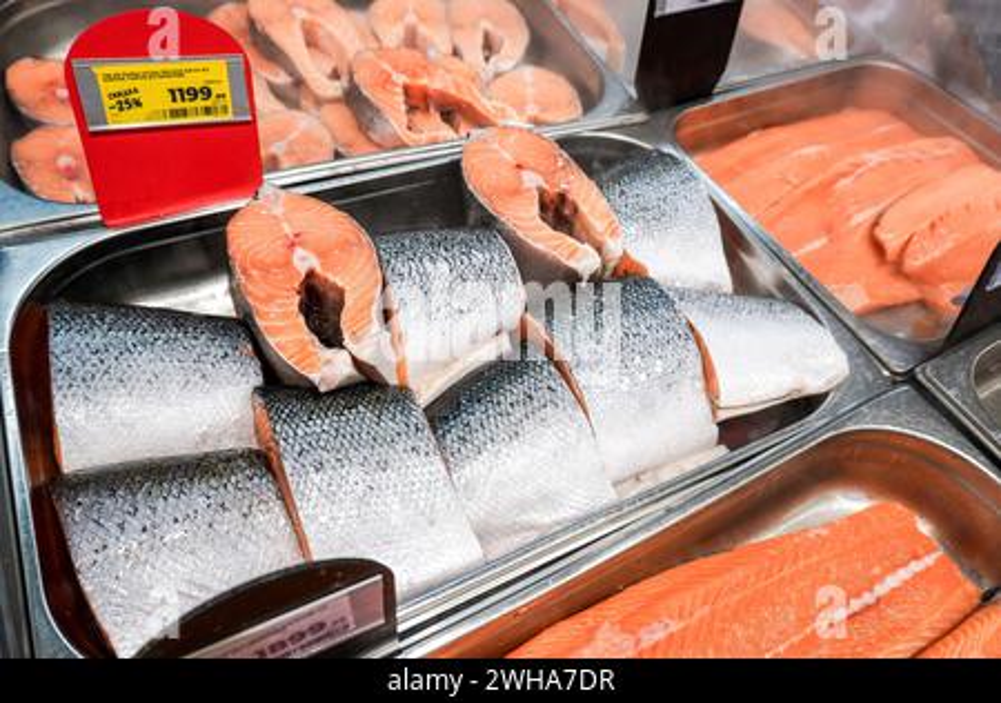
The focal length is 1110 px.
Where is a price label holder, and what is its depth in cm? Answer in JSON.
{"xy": [292, 617], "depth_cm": 44.3}
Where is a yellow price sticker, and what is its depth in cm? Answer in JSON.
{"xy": [163, 92], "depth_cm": 60.8}
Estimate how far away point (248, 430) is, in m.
0.59
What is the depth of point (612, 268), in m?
0.70
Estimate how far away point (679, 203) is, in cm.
72.0
